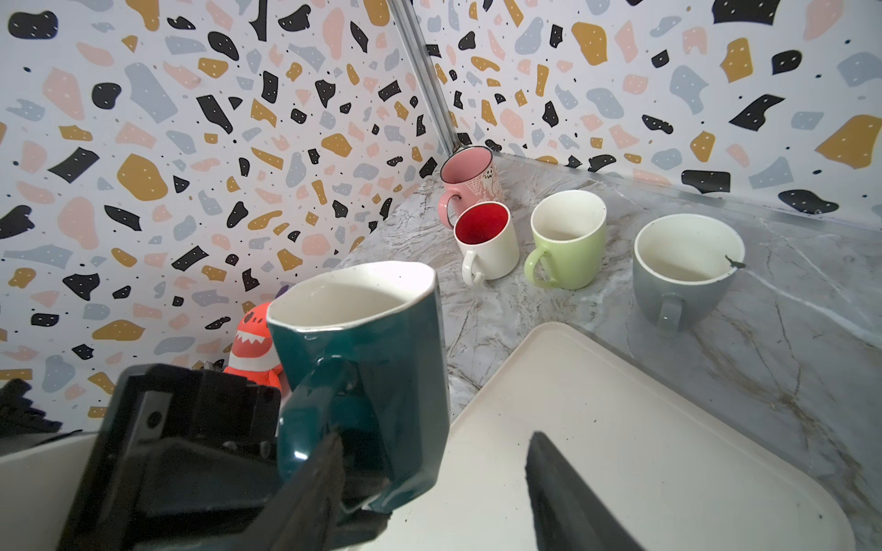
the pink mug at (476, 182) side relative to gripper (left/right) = Right
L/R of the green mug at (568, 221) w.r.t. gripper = Right
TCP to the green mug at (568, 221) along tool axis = 32 centimetres
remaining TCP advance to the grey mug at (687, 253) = 23 centimetres
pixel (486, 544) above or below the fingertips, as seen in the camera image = Below
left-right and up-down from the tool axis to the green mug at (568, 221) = Right: 17 centimetres, down: 3 centimetres
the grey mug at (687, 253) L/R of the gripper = Right
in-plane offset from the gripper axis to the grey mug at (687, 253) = Right: 26 centimetres, down: 4 centimetres
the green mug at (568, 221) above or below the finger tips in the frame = Above
